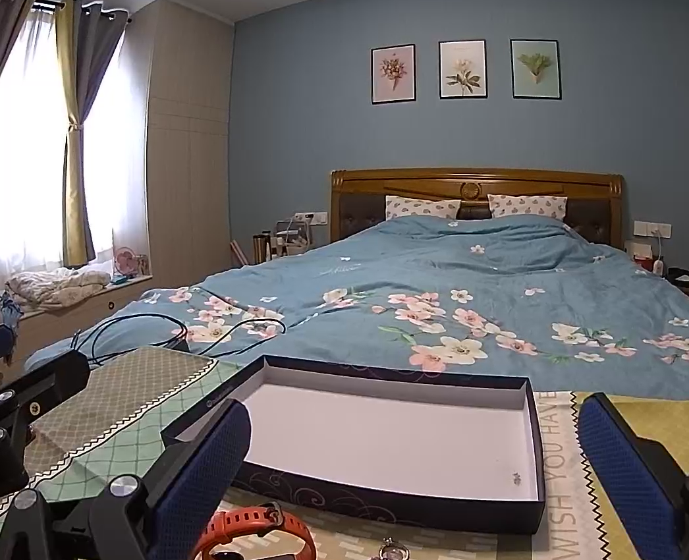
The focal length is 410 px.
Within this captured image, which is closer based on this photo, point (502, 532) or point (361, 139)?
point (502, 532)

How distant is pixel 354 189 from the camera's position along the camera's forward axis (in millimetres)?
2527

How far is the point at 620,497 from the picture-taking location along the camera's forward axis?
68mm

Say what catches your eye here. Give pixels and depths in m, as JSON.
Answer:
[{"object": "orange watch", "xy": [252, 547], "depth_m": 0.217}, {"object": "tiny earring", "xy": [516, 478], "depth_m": 0.262}]

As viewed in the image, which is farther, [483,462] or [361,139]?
[361,139]

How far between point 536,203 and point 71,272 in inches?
105.28

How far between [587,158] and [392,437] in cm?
227.7

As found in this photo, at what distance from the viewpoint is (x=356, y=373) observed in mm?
425

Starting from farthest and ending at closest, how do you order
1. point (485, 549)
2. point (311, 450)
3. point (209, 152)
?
point (209, 152), point (311, 450), point (485, 549)

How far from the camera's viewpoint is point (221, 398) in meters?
0.384

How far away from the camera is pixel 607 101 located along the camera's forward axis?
1832 mm

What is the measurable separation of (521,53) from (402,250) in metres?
1.493

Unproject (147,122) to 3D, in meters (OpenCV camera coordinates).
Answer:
(-1.299, -0.989, 2.241)

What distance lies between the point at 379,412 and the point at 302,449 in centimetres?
9.2

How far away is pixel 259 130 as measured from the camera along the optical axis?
2.849 metres

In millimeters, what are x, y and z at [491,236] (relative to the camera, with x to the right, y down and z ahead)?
(711, -214, 1871)

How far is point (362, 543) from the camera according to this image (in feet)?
0.724

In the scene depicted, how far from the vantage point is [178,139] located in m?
2.504
